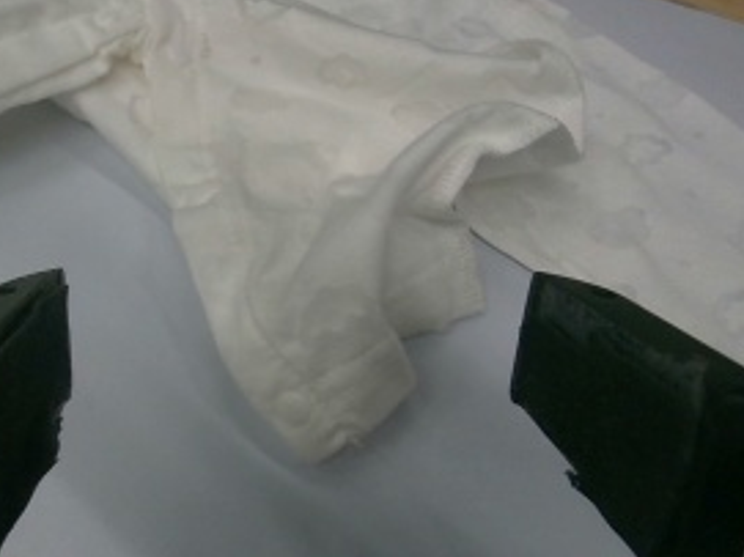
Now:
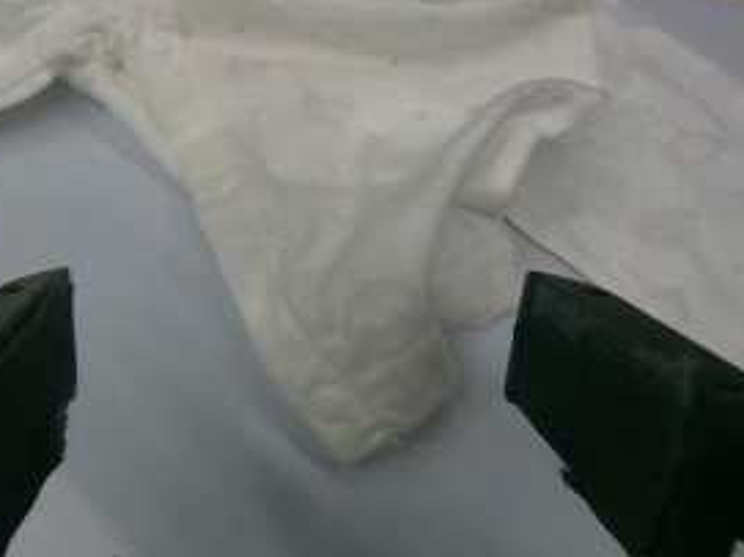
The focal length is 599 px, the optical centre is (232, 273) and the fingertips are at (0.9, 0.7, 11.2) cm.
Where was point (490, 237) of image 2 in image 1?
[451, 245]
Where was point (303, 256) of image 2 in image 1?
[269, 267]
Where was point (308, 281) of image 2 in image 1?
[271, 290]
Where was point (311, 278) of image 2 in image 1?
[274, 287]
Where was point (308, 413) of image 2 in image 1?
[271, 417]
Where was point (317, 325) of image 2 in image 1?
[277, 332]
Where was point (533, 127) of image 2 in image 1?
[480, 143]
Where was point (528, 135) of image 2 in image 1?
[473, 150]
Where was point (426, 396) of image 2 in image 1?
[384, 399]
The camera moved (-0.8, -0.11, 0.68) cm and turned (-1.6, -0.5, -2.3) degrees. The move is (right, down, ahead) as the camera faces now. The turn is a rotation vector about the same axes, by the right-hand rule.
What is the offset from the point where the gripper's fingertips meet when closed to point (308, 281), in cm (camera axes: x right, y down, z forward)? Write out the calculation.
In image 1: (271, 290)
Lens distortion: small
Without the rotation = (271, 290) rotated by (1.6, 0.5, 2.3) degrees = (276, 275)
Shift in x = 276 - 308 = -32 px
Pixels from centre = 276 - 232 = 44 px
Depth = (focal length × move right - pixels from centre × move ahead) / shift = (599 × (-0.8) - 44 × 0.68) / (-32) = (-479.2 - 29.92) / (-32) = -509.12 / (-32) = 15.9 cm
Right of the camera = (x - centre x) × depth / focal length = (308 - 232) × 15.9 / 599 = 2.0 cm
Down from the camera = (y - centre y) × depth / focal length = (281 - 273) × 15.9 / 599 = 0.2 cm
Offset = (right, down, depth) - fingertips = (2.0, 0.2, 15.9) - (0.9, 0.7, 11.2) = (1.1, -0.5, 4.7) cm
Between the fingers? no
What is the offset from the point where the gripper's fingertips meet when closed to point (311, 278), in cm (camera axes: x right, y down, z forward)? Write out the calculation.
In image 1: (274, 287)
Lens distortion: small
Without the rotation = (274, 287) rotated by (1.6, 0.5, 2.3) degrees = (279, 272)
Shift in x = 279 - 311 = -32 px
Pixels from centre = 279 - 232 = 47 px
Depth = (focal length × move right - pixels from centre × move ahead) / shift = (599 × (-0.8) - 47 × 0.68) / (-32) = (-479.2 - 31.96) / (-32) = -511.16 / (-32) = 16.0 cm
Right of the camera = (x - centre x) × depth / focal length = (311 - 232) × 16.0 / 599 = 2.1 cm
Down from the camera = (y - centre y) × depth / focal length = (278 - 273) × 16.0 / 599 = 0.1 cm
Offset = (right, down, depth) - fingertips = (2.1, 0.1, 16.0) - (0.9, 0.7, 11.2) = (1.2, -0.6, 4.8) cm
Between the fingers? no
